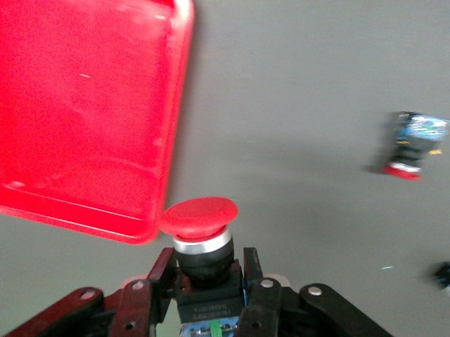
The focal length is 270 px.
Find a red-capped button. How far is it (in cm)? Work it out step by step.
Pixel: (200, 214)
Endpoints: (161, 229), (237, 210)
Size in the image = √((237 - 161)² + (229 - 210)²) = 78 px
True size ≈ 3.8 cm
Depth = focal length · true size / size in the image = 270 · 3.8 / 78 = 13.2 cm
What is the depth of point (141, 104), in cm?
33.7
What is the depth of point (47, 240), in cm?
42.7
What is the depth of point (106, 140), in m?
0.357
